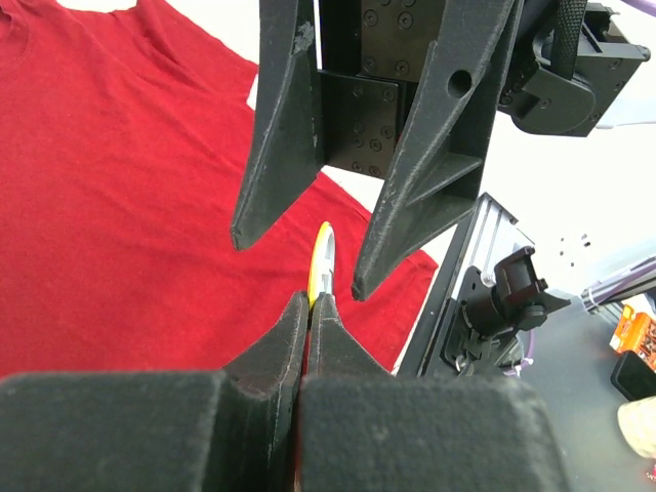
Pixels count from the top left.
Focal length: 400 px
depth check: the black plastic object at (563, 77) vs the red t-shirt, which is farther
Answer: red t-shirt
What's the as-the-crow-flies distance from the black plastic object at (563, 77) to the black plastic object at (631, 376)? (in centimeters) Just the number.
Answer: 70.9
